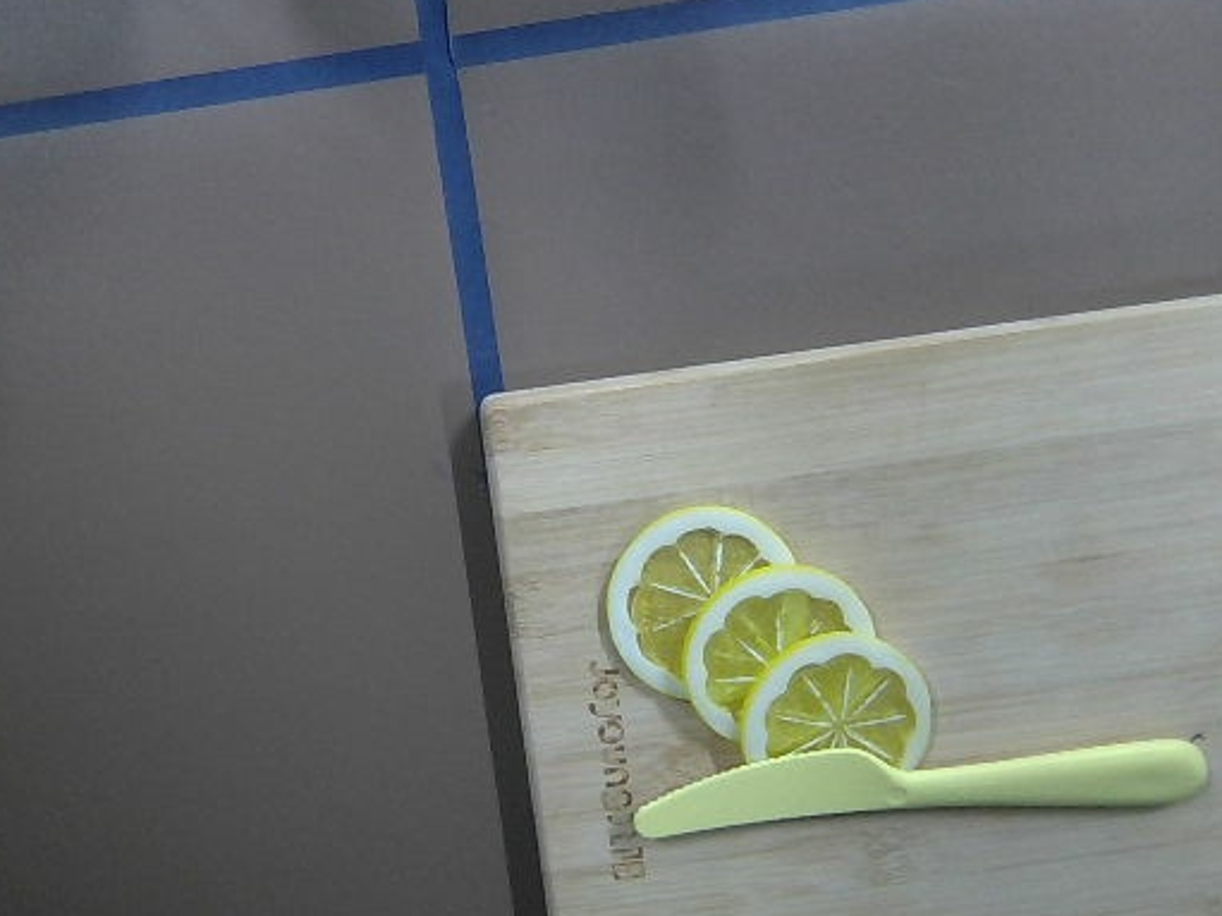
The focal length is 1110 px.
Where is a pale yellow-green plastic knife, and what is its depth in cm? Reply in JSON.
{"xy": [1153, 771], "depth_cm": 34.3}
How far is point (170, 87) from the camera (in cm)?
34.9
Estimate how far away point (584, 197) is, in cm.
35.1
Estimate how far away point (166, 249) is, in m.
0.352
